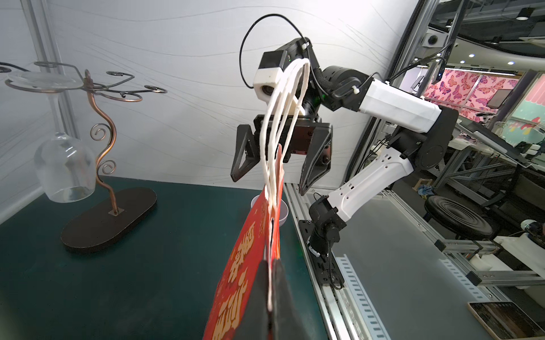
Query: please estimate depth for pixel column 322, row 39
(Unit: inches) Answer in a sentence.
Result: Pixel column 322, row 39 has a depth from the camera of 22.9 in.
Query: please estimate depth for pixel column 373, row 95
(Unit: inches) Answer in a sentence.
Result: Pixel column 373, row 95 has a depth from the camera of 12.9 in.
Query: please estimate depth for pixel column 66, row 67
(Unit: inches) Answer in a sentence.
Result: Pixel column 66, row 67 has a depth from the camera of 20.7 in.
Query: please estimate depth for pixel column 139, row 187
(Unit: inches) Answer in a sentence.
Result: Pixel column 139, row 187 has a depth from the camera of 23.1 in.
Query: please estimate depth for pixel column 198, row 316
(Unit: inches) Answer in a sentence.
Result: Pixel column 198, row 316 has a depth from the camera of 14.2 in.
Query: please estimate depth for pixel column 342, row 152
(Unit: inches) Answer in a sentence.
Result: Pixel column 342, row 152 has a depth from the camera of 30.8 in.
